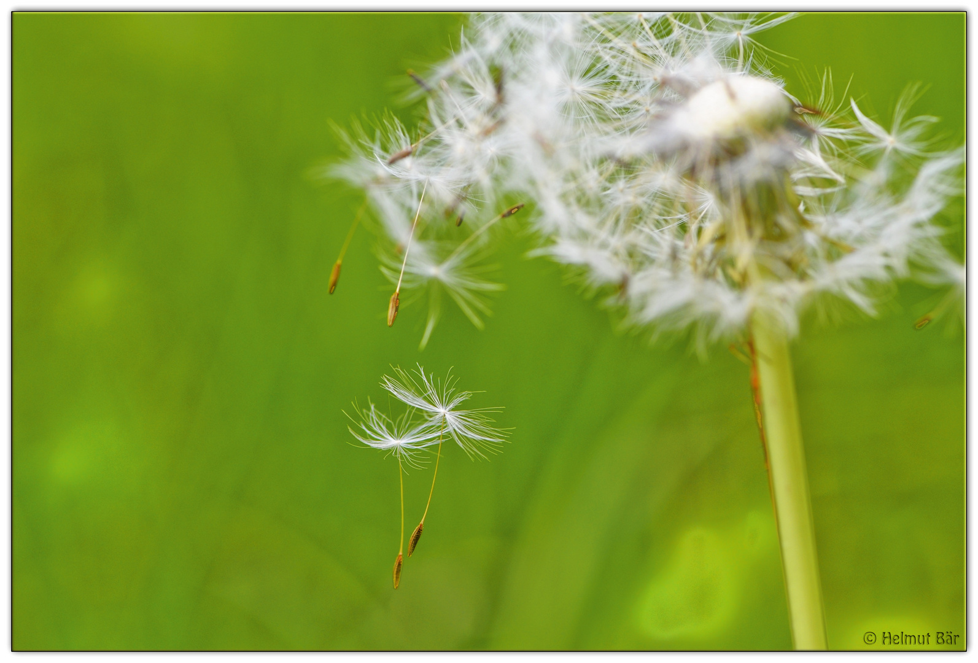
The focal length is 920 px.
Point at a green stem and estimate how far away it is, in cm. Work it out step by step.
Position in the image: (789, 487)
Edge pixels: (763, 317), (813, 648)
Apparent span = √((813 - 763)² + (648 - 317)²) = 335 px
Actual span ≈ 3.4 cm
Distance from the camera = focal length × actual span / apparent span = 920 × 3.4 / 335 = 9.3 cm
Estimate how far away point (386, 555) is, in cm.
13.8
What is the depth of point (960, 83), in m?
0.120
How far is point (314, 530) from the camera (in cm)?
13.9
